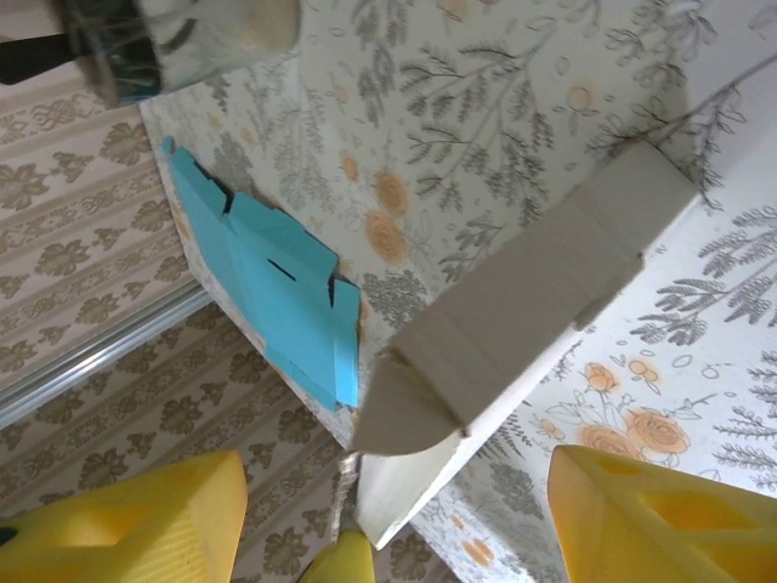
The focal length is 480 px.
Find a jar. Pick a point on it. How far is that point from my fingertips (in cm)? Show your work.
Where the fingertips would meet: pixel (398, 471), depth ≈ 9.3 cm
Jar: pixel (141, 49), depth ≈ 21.7 cm
Ahead = object depth - fingertip depth = 21.7 - 9.3 = 12.4 cm
Right of the fingertips ≈ -11.7 cm
Down from the fingertips ≈ -14.8 cm
Distance = sqrt(ahead^2 + right^2 + down^2) = sqrt(12.4^2 + (-11.7)^2 + (-14.8)^2) = 22.6 cm
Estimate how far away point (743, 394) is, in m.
0.196
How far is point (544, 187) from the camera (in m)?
0.213
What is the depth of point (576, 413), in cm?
28.3
